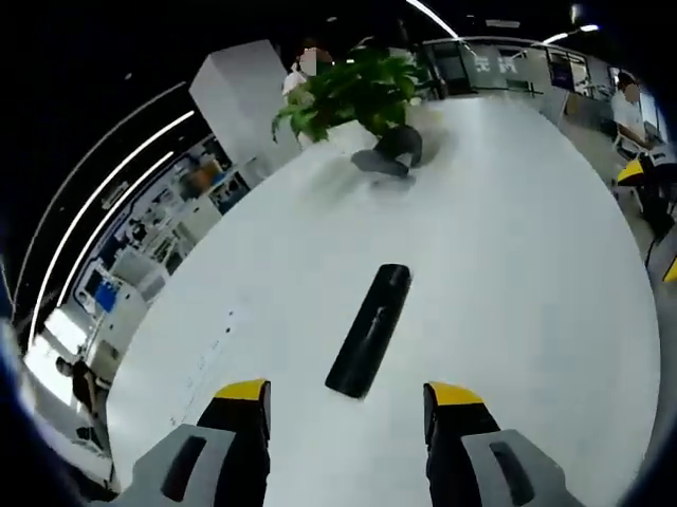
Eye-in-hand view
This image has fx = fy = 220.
With the camera looking straight north, which compass direction, west or east, leads from the white pillar at (242,100) toward the long black remote control at (369,329)?
A: east
B: west

A

Would it be a mistake to say the long black remote control at (369,329) is farther from the camera than the white pillar at (242,100)?
A: yes
B: no

A

Which way, right or left, should the view swing so the shot moves off the white pillar at (242,100) and onto the long black remote control at (369,329)?
A: right
B: left

A

A robot reported the white pillar at (242,100) as the more distant object compared with the long black remote control at (369,329). Was that report accurate?
A: no
B: yes

B

